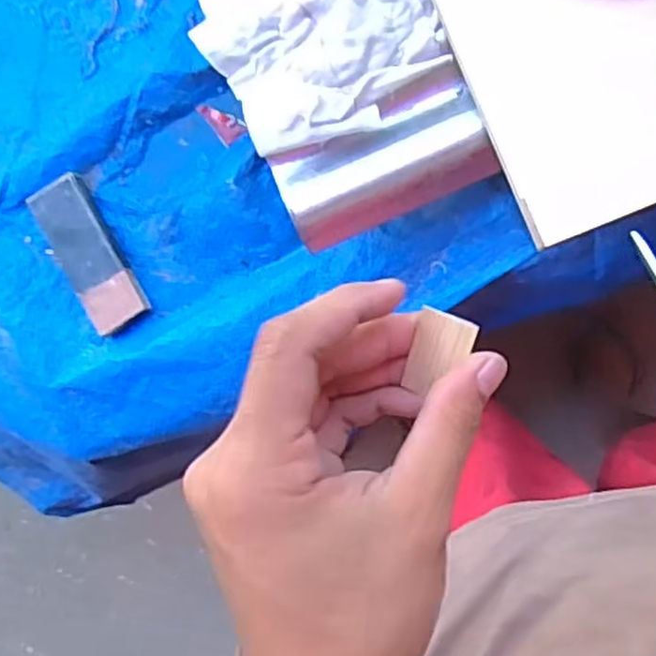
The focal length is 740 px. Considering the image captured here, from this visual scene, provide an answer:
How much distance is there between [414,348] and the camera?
27.0 cm

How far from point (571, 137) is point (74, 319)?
0.488m

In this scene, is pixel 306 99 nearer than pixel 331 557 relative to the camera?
No

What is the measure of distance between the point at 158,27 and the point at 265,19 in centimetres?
20.0

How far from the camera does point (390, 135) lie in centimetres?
55.2

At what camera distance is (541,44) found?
0.509 metres

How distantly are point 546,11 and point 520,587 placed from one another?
0.381 m

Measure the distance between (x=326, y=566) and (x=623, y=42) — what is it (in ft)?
1.432

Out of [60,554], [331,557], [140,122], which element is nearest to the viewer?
[331,557]

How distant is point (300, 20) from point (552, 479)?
15.85 inches

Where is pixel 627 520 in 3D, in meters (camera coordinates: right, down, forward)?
(0.157, 0.100, 0.387)

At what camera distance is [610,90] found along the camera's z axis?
0.503 m

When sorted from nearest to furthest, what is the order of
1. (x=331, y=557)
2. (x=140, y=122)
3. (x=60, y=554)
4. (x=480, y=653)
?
(x=331, y=557) → (x=480, y=653) → (x=140, y=122) → (x=60, y=554)

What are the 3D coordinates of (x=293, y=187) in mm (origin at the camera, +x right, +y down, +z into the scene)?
(-26, -111, 576)

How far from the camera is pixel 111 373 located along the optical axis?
715 mm

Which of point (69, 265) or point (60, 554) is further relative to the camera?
point (60, 554)

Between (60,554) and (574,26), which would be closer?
(574,26)

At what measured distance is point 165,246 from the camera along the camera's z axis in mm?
710

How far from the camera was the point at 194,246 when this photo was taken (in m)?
0.709

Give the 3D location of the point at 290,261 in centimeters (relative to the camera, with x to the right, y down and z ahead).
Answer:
(-3.4, -6.3, 68.3)

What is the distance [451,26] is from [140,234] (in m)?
0.353

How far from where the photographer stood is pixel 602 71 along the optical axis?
0.504m

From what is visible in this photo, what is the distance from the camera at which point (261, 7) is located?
1.794 feet
